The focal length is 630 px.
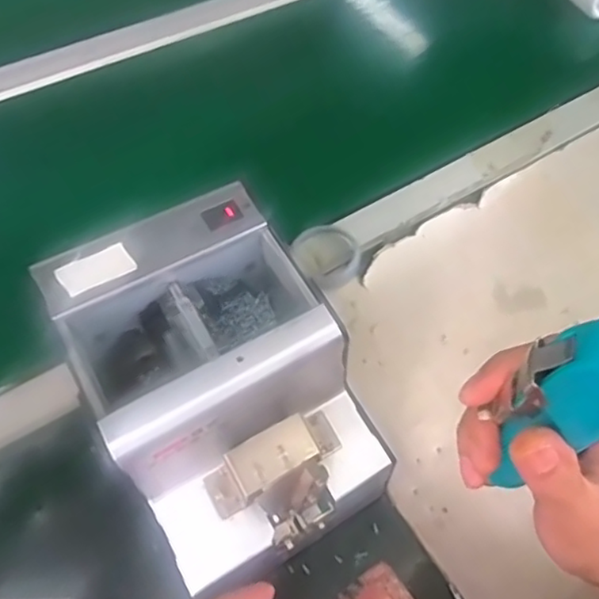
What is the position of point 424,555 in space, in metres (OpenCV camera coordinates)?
(0.082, 0.161, 0.404)

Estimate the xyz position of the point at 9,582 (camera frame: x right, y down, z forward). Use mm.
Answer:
(-168, 168, 424)

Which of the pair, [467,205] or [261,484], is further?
[467,205]

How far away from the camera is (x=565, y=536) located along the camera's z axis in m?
0.267

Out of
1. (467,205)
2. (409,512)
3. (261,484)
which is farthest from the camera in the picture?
(467,205)

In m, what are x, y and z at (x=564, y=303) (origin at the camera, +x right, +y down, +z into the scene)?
(0.218, 0.003, 0.489)

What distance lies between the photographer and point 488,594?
1.288 ft

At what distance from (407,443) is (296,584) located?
0.112 metres

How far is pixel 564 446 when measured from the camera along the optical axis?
242 millimetres

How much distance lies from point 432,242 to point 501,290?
0.070 m

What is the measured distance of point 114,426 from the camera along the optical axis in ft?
1.005

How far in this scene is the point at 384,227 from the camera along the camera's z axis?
529 millimetres

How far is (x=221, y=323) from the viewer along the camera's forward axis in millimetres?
411

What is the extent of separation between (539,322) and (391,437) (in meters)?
0.154

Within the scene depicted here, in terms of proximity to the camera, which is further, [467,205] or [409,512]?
[467,205]

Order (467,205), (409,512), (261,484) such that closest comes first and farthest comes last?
(261,484) < (409,512) < (467,205)

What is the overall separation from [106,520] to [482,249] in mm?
342

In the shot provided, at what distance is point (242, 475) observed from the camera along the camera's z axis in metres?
0.337

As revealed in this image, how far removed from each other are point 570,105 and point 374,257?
0.916ft

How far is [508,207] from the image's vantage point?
0.536 m

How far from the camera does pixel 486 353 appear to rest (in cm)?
46.7

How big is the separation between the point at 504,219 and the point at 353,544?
0.293 metres
